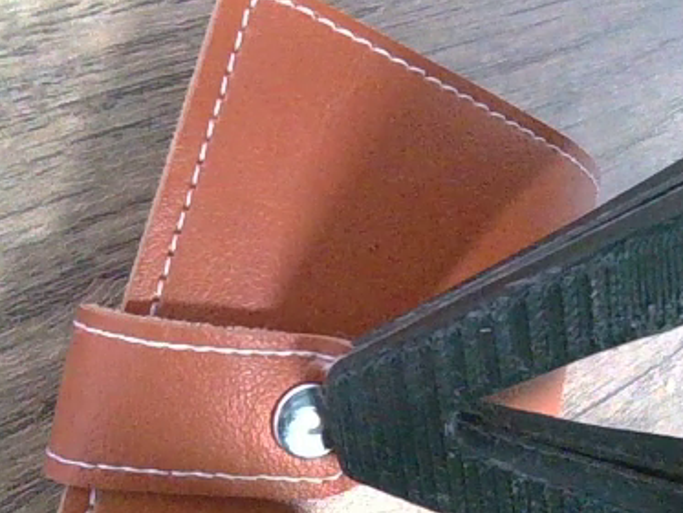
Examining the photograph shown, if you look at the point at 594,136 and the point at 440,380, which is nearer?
the point at 440,380

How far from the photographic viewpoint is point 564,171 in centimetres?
11.4

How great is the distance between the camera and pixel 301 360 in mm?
88

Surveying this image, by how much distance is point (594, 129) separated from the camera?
0.493 ft

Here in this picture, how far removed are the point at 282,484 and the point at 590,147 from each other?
99 mm

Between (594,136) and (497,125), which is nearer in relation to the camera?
(497,125)

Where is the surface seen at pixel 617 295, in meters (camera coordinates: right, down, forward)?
(0.026, 0.004, 0.069)

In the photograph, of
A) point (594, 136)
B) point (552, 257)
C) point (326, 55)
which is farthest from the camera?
point (594, 136)

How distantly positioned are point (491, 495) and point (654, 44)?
4.73 inches

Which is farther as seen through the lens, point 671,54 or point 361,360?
point 671,54

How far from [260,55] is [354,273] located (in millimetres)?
30

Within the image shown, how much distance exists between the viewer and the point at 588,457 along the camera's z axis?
8.4cm

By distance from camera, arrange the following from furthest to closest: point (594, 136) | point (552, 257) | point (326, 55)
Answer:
point (594, 136), point (326, 55), point (552, 257)

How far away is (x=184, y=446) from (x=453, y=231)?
47mm

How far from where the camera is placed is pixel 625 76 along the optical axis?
156 mm

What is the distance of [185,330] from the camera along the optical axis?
0.083 m

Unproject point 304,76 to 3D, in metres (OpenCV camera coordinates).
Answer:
(-0.005, -0.023, 0.095)

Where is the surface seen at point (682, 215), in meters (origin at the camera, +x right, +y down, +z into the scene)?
(0.030, -0.004, 0.066)

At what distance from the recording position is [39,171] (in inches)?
3.74

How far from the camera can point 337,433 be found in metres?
0.085

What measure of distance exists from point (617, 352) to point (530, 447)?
77 millimetres

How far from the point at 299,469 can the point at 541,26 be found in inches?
3.94

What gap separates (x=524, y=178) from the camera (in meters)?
0.110
